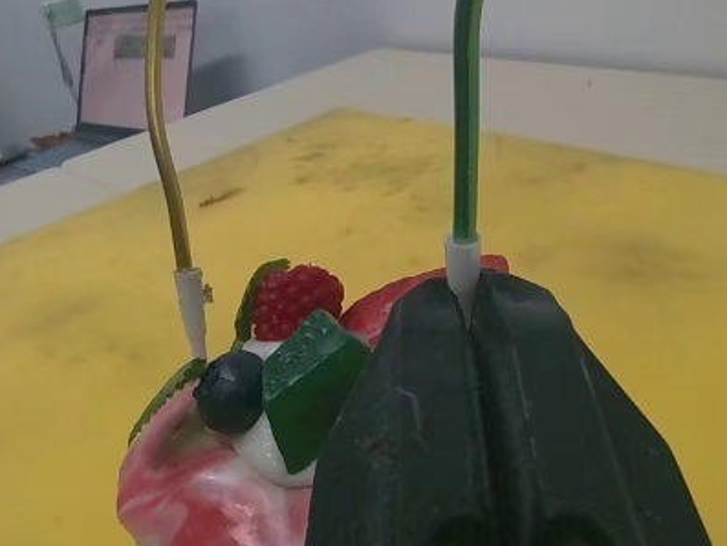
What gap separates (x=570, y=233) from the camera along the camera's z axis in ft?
1.104

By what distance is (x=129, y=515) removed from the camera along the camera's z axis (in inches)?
5.23

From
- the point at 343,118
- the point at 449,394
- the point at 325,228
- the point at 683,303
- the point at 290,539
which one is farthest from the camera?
the point at 343,118

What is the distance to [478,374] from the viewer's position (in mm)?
78

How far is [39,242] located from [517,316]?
42.3 cm

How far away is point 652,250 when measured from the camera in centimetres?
31.1

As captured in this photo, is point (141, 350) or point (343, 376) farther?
point (141, 350)

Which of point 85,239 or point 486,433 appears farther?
point 85,239

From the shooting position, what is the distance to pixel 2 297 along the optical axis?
0.385 metres

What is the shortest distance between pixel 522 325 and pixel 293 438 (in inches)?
2.14

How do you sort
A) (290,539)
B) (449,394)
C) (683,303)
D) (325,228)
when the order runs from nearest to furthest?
1. (449,394)
2. (290,539)
3. (683,303)
4. (325,228)

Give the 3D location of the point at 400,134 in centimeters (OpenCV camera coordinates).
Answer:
(2.5, -9.8, 50.6)

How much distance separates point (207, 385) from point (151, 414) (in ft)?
0.088

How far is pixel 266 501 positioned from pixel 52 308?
0.281 meters

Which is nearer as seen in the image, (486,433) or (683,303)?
(486,433)

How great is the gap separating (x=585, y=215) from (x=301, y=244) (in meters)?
0.144

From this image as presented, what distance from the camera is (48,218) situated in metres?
0.527

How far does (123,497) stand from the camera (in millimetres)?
136

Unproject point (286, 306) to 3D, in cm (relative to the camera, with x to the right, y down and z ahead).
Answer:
(-1.5, 0.6, 13.9)

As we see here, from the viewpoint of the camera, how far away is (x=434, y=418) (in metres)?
0.066

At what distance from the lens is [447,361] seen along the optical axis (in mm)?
73

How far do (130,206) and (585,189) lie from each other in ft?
0.935

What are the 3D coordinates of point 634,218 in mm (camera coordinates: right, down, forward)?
(130, -26, 339)
